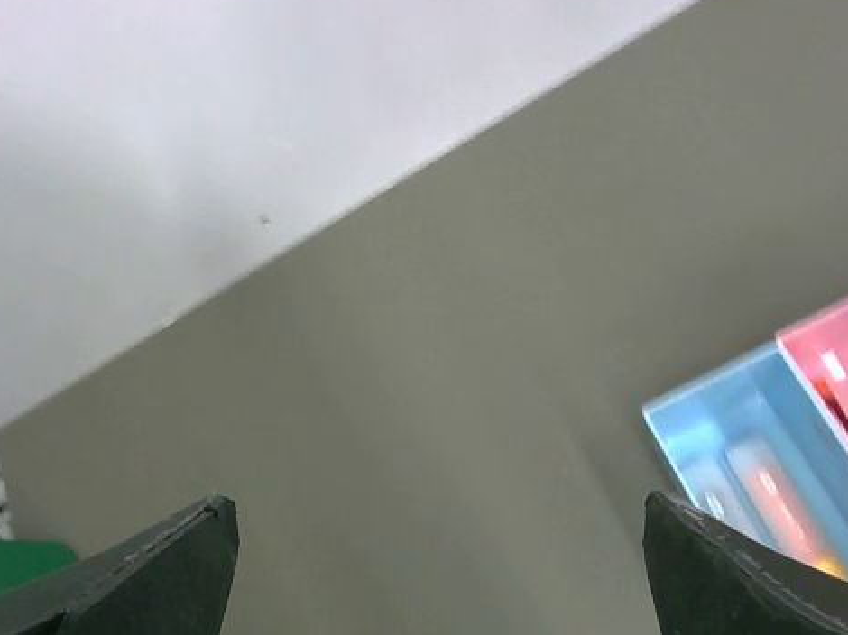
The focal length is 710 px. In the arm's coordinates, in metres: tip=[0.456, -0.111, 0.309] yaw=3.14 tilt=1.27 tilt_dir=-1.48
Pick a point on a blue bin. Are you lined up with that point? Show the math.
Blue bin: pixel (753, 401)
Spot straight below the gripper: (585, 633)
Gap right in the image ≈ 0.107 m
Gap up in the image ≈ 0.125 m
Image right, in the arm's axes = (cos(yaw), sin(yaw)) = (cos(3.14), sin(3.14)) = (-1.000, 0.002)
Image up, in the arm's axes = (-sin(yaw), cos(yaw)) = (-0.002, -1.000)
Move = gap right × image right + gap up × image up = 0.107 × (-1.000, 0.002) + 0.125 × (-0.002, -1.000) = (-0.107, -0.125) m
New position = tip + move = (0.456, -0.111) + (-0.107, -0.125) = (0.349, -0.236) m
Distance to move = √((-0.107)² + (-0.125)²) = 0.165 m
Lined up (within 0.02 m)? 0.165 ≥ 0.02, so no
